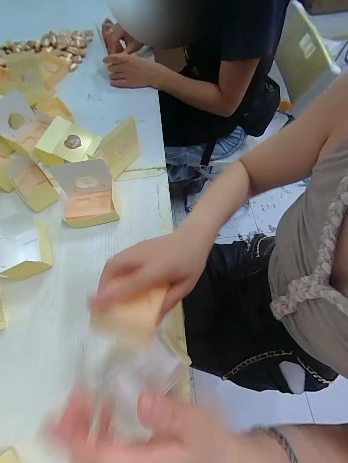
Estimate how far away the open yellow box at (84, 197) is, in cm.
39.4
